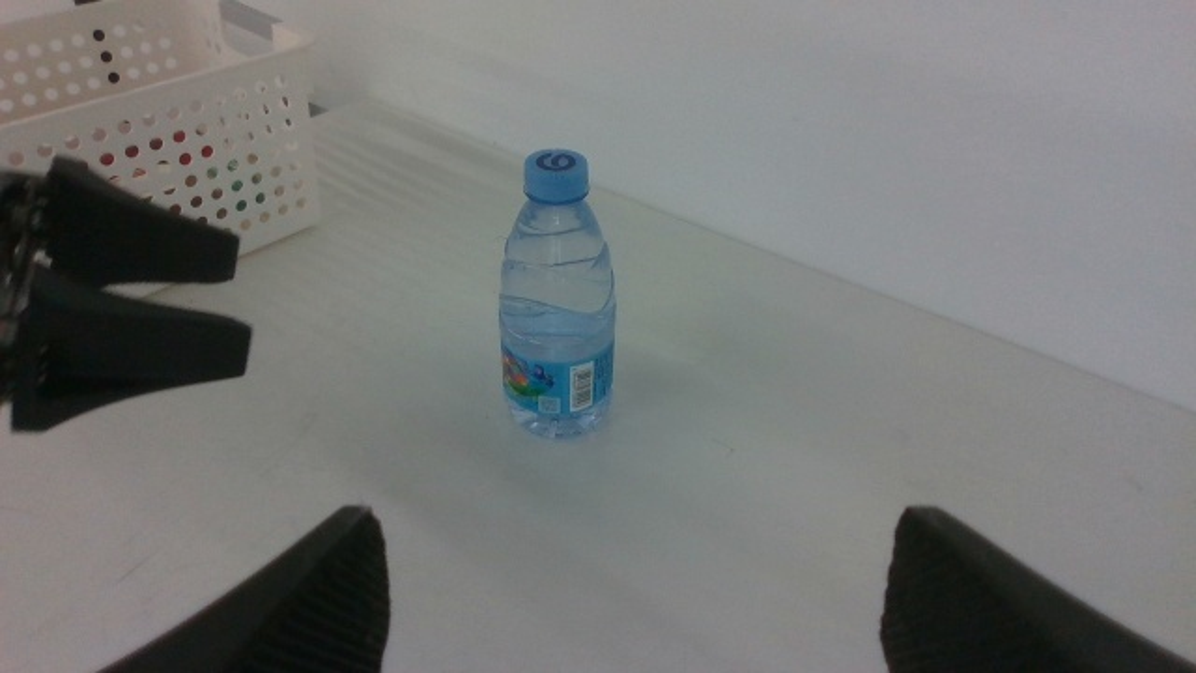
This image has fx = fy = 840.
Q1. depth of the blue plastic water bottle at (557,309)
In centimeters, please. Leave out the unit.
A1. 43.5

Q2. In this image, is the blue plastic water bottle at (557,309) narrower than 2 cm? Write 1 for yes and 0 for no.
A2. 0

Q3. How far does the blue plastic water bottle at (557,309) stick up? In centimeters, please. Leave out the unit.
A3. 16.8

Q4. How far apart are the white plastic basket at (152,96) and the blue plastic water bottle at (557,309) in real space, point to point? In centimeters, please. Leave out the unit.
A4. 30.1

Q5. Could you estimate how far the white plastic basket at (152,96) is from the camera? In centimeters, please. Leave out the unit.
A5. 52.5

